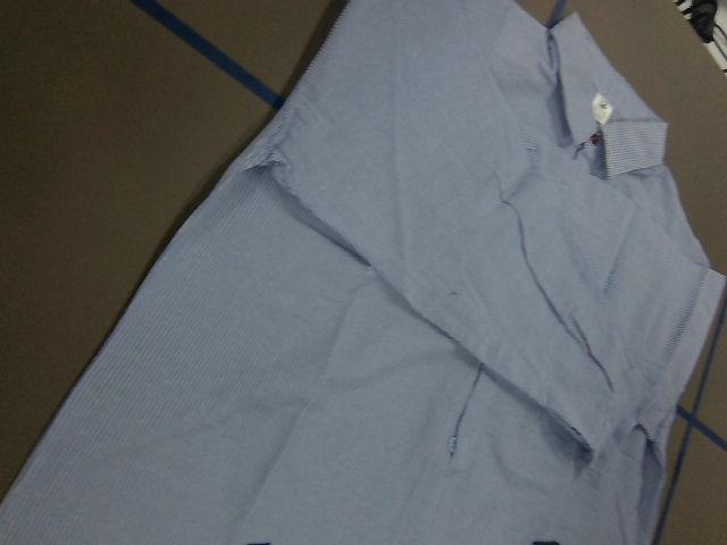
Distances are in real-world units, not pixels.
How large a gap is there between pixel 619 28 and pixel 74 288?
54.9cm

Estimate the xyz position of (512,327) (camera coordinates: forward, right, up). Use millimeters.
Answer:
(455, 128, -45)

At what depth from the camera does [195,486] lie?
33.0cm

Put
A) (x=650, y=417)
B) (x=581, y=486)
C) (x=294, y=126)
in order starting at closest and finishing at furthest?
(x=294, y=126) → (x=581, y=486) → (x=650, y=417)

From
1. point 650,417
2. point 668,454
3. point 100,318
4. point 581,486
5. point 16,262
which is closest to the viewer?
point 16,262

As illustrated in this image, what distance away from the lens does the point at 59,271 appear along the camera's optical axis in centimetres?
29.3

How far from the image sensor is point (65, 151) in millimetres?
294

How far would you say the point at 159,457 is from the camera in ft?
1.047

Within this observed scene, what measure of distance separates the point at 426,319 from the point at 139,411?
21.4 cm

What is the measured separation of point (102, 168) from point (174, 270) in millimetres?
70

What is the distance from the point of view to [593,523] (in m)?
0.523

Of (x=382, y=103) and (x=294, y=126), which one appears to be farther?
(x=382, y=103)

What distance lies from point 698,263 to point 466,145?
0.351m

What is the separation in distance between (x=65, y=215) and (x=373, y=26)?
0.816 ft

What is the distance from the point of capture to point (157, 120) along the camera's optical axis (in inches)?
12.50

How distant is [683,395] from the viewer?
1.980 ft

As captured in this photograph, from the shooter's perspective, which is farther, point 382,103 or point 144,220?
point 382,103

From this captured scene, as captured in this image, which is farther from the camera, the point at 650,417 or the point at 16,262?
the point at 650,417

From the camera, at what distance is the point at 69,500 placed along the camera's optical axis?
29.7 centimetres

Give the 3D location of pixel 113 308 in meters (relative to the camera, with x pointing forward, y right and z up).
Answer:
(0.307, -0.146, -0.019)

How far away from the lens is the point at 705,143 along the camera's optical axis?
2.028 ft

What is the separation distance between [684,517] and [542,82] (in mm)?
518

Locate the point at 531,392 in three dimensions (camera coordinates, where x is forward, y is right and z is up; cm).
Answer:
(46.8, 14.8, -10.3)
